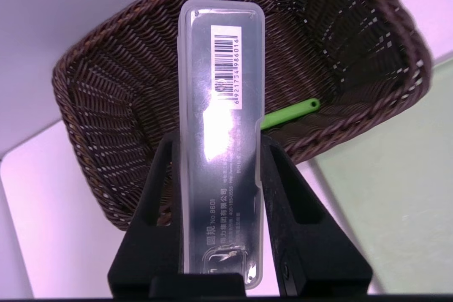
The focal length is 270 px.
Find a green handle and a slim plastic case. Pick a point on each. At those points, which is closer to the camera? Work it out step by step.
Green handle: at (283, 115), depth ≈ 29.9 cm
Slim plastic case: at (221, 39), depth ≈ 14.3 cm
Depths: 14.3 < 29.9
Closer: slim plastic case
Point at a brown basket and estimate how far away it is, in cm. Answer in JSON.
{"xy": [348, 57], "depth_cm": 26.1}
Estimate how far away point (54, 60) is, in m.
0.29
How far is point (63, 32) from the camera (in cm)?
26.0
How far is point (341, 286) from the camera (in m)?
0.08
